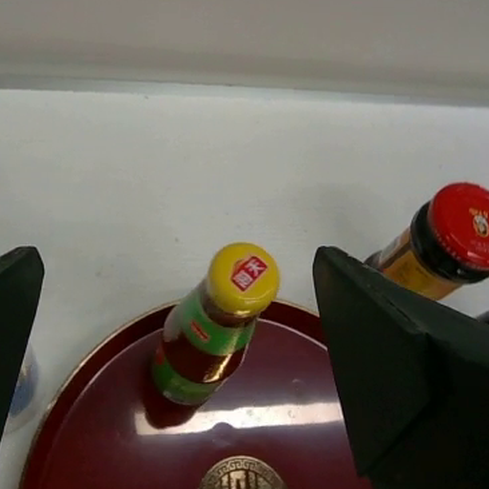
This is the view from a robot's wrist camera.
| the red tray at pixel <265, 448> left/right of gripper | Right |
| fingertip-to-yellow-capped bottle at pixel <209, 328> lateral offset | 13 mm to the right |
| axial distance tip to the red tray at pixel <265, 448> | 20 mm |
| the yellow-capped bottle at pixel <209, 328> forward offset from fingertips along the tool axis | 36 mm |
